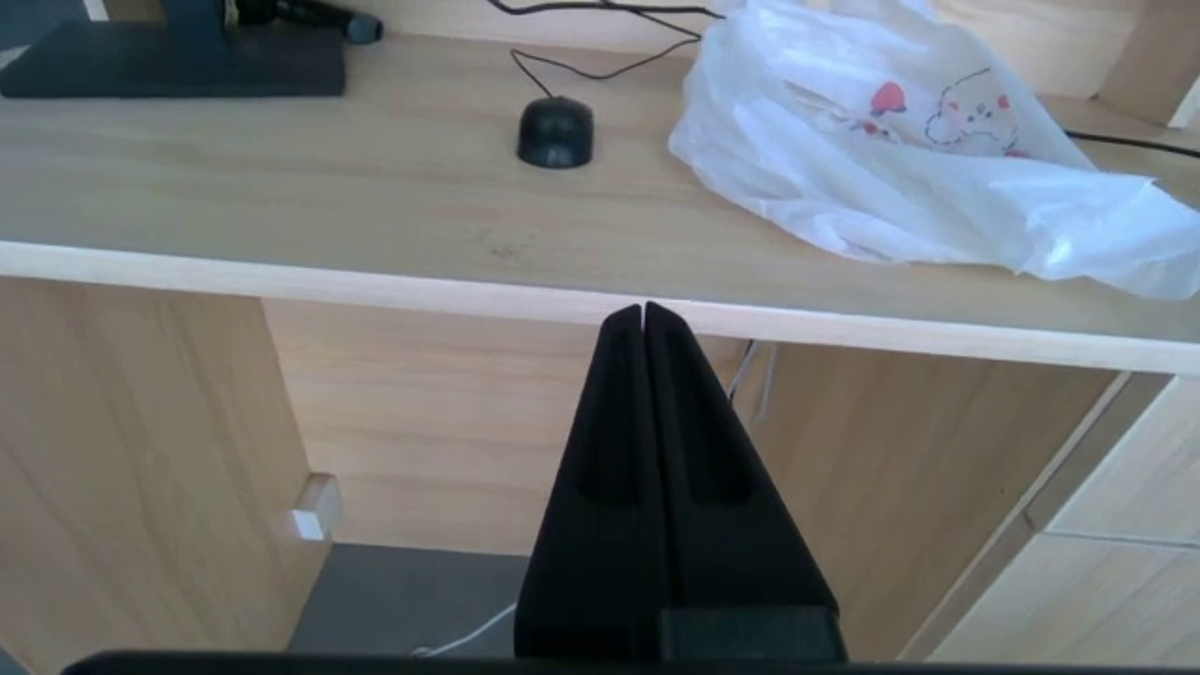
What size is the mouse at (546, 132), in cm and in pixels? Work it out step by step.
Actual size ≈ 4.8 cm
Edge pixels: (520, 132), (593, 132)
Apparent size = 593 − 520 = 73 px
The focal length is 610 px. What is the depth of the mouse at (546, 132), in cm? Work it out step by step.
Depth = focal length × actual size / apparent size = 610 × 4.8 / 73 = 40.1 cm
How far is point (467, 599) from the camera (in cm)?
114.9
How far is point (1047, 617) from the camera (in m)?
0.423
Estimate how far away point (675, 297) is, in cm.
27.3
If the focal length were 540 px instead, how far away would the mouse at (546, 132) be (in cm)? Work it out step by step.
Depth = focal length × actual size / apparent size = 540 × 4.8 / 73 = 35.5 cm
